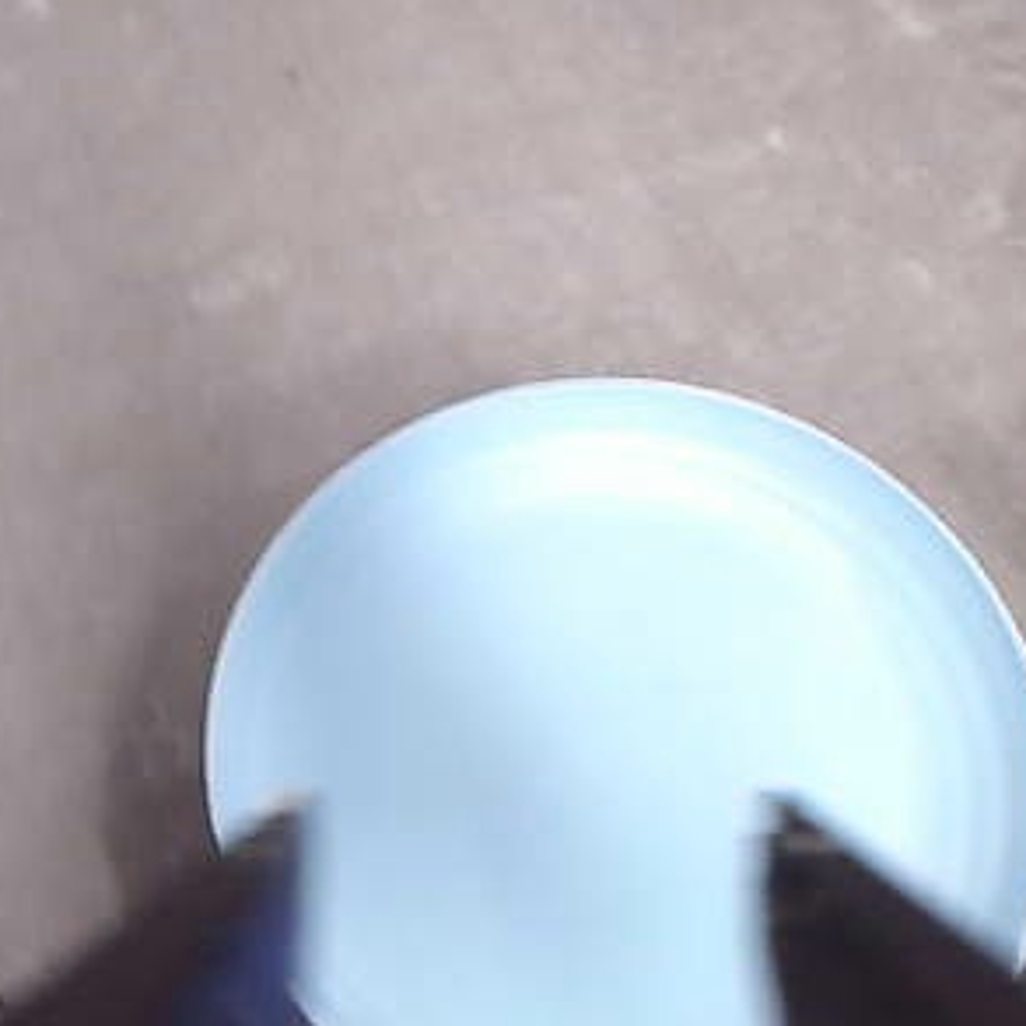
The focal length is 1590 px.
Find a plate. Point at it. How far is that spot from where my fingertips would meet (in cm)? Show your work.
Where the fingertips would meet: at (534, 850), depth ≈ 13.3 cm
Plate: at (590, 614), depth ≈ 41.9 cm
Ahead = object depth − fingertip depth = 41.9 − 13.3 = 28.6 cm
Right of the fingertips ≈ 1.5 cm
Down from the fingertips ≈ -0.4 cm
Straight-line distance = √(ahead² + right² + down²) = √(28.6² + 1.5² + (-0.4)²) = 28.6 cm
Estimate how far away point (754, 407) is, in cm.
43.1
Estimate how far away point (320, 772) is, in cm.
39.3
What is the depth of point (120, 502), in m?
0.44
